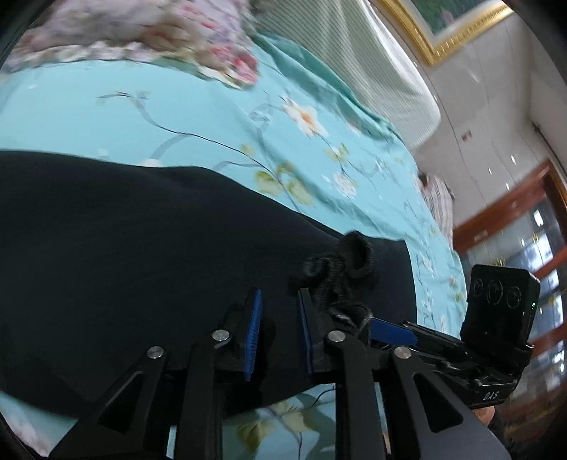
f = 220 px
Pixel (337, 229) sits 25 cm from the camera.
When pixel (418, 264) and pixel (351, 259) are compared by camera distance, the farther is pixel (418, 264).
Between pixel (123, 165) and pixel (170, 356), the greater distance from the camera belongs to pixel (123, 165).
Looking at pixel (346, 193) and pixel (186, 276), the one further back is pixel (346, 193).
